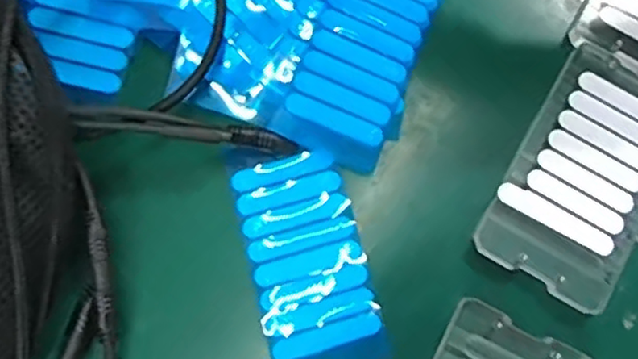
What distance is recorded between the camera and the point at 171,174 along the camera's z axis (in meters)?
0.322

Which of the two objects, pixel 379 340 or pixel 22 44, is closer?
pixel 22 44

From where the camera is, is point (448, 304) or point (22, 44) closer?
point (22, 44)

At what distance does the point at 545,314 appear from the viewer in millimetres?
305

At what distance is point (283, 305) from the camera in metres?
0.312

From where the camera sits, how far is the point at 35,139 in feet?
0.925

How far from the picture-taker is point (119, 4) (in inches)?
13.00

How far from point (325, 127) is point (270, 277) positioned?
7.8cm

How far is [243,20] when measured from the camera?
32.5 cm

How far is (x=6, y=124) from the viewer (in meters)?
0.274

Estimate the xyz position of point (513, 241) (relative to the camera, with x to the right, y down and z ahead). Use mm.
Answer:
(95, 30, 304)

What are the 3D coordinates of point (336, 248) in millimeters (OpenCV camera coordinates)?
(9, 33, 316)

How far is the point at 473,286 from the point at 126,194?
0.174 metres

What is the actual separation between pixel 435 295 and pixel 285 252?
0.076 metres

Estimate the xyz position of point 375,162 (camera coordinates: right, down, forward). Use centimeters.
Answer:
(2.9, -0.9, 32.1)

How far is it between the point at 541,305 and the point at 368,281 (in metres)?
0.086

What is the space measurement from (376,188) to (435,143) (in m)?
0.038

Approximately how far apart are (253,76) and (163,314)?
12.4cm

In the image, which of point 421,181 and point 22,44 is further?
point 421,181

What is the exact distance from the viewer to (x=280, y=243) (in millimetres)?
318

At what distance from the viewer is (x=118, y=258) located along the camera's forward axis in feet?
1.041
